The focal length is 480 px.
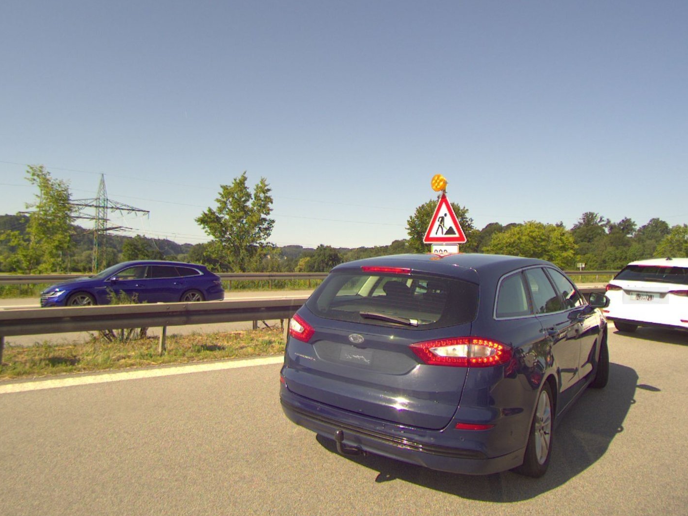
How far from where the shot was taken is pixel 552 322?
395 centimetres

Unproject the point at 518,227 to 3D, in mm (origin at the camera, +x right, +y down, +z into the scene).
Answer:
(16908, -2842, 48725)

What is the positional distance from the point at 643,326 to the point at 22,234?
2468 centimetres

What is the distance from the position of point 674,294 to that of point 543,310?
6182 mm

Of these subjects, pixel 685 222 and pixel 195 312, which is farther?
pixel 685 222

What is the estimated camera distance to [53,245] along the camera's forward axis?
2026cm

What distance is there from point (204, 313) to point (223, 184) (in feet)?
71.5

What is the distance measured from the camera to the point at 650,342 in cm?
864

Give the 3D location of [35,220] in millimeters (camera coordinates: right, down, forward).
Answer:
(-13459, -1577, 19766)

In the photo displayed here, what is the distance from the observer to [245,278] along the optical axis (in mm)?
13876

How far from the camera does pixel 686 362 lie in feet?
23.6

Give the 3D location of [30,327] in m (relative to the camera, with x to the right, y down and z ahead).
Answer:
(-3.70, 0.79, 5.35)

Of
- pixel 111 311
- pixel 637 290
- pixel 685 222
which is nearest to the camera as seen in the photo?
pixel 111 311

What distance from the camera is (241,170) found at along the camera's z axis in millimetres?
28417

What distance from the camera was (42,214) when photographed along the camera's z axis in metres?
20.3

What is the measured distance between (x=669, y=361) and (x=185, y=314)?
6694 millimetres

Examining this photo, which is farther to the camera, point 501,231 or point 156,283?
point 501,231

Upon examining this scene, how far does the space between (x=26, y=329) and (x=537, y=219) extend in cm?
4775

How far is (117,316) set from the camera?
19.4ft

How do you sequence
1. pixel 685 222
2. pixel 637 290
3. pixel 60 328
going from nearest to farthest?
pixel 60 328
pixel 637 290
pixel 685 222

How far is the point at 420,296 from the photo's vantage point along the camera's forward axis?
13.3 ft

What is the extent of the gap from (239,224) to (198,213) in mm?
2551

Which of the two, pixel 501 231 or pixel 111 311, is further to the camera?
pixel 501 231
